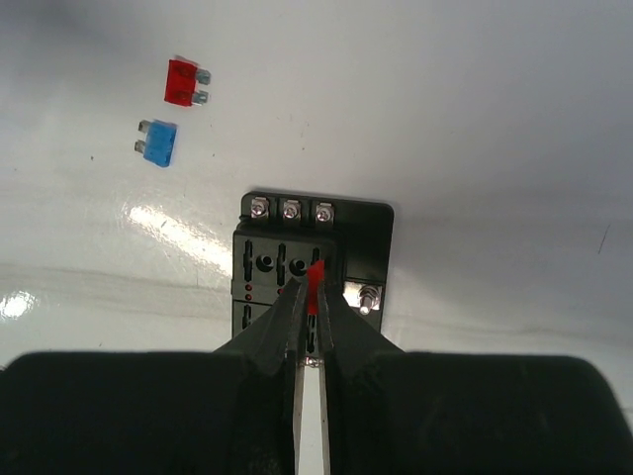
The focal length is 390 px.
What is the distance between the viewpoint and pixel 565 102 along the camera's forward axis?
150mm

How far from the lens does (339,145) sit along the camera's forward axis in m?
0.17

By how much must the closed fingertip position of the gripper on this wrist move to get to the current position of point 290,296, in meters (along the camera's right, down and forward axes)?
(-0.003, -0.001, -0.030)

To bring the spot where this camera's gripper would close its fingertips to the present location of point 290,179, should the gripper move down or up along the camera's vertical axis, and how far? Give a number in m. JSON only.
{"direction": "up", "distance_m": 0.046}

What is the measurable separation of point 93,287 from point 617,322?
263 mm

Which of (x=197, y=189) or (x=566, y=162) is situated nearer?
(x=566, y=162)

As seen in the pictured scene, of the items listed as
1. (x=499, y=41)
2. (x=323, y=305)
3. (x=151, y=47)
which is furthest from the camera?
(x=151, y=47)

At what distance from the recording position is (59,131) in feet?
0.65

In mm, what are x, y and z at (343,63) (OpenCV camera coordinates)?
(10, -74, 162)

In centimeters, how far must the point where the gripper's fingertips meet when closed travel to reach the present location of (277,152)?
6.6

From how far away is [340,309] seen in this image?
108mm

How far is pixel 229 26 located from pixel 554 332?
19.8cm

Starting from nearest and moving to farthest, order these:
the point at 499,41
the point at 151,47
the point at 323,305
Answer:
the point at 323,305, the point at 499,41, the point at 151,47

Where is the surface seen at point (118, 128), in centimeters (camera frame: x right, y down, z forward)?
(-9.9, -5.5, 19.0)

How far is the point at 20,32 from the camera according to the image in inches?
7.37

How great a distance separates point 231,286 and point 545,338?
0.14 m

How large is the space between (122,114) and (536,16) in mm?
184

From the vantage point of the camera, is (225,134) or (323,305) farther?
(225,134)

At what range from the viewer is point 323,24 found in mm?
160

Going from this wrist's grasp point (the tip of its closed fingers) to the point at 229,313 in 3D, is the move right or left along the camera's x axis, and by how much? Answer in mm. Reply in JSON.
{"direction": "left", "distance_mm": 41}

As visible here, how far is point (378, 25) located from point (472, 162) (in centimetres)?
6.8

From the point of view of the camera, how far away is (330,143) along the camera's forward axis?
17.2 cm

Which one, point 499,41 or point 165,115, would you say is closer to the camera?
point 499,41

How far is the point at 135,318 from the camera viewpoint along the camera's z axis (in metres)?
0.22

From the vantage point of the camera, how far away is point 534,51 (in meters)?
0.15

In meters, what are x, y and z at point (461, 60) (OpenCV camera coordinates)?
(0.056, -0.071, 0.153)

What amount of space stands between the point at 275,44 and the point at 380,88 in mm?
49
